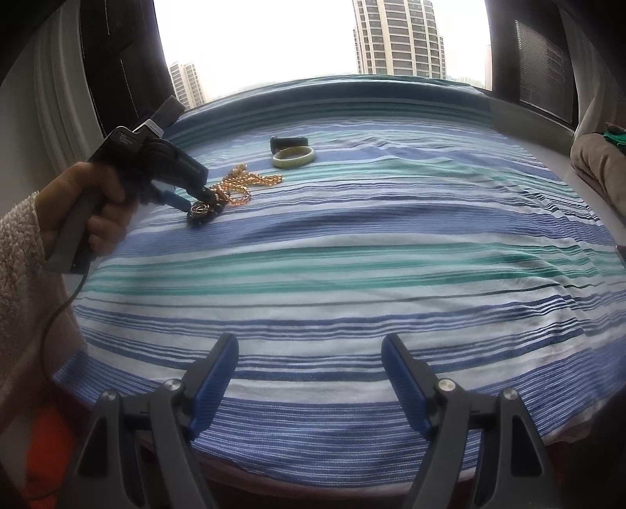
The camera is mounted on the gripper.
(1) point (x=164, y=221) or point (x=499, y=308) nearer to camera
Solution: Point (x=499, y=308)
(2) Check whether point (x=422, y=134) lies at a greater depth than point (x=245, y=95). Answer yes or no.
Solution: No
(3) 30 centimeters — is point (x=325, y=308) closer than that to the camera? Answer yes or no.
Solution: Yes
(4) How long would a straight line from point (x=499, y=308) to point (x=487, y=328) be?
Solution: Approximately 2.4 centimeters
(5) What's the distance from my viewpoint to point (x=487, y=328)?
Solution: Approximately 14.2 centimeters
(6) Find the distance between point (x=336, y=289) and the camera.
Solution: Approximately 19.0 centimeters
